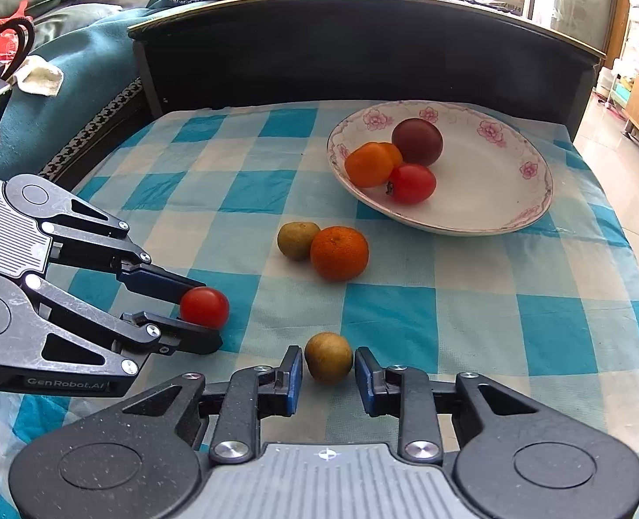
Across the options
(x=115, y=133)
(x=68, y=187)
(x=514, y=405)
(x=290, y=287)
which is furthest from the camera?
(x=115, y=133)

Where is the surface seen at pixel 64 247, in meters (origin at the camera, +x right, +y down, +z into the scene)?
(-0.130, -0.008, 0.128)

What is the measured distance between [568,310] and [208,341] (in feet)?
0.734

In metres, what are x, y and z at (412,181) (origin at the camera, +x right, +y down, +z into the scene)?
(0.063, -0.054, 0.213)

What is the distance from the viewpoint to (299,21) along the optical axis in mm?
298

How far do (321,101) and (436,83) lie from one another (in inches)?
5.35

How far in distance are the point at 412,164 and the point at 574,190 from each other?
0.178 m

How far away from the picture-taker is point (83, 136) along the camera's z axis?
1.180 ft

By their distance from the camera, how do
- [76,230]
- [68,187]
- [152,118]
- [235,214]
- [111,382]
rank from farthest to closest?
[152,118] > [68,187] > [235,214] > [76,230] > [111,382]

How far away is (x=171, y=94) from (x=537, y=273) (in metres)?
0.546

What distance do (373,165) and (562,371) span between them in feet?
0.584

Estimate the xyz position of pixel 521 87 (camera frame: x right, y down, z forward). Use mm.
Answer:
(222, -196, 274)

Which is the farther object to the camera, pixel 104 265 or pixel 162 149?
pixel 162 149

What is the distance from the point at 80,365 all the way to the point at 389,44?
1.235ft

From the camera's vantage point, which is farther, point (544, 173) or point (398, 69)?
point (398, 69)

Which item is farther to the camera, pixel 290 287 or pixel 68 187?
pixel 68 187

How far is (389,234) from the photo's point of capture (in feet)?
0.728

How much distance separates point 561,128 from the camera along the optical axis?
27.5 centimetres

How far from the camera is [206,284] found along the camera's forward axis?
0.686 ft

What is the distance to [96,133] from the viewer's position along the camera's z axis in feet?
1.258

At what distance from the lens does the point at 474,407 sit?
65mm

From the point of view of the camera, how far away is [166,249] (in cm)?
23.3

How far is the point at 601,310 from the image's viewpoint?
160 millimetres
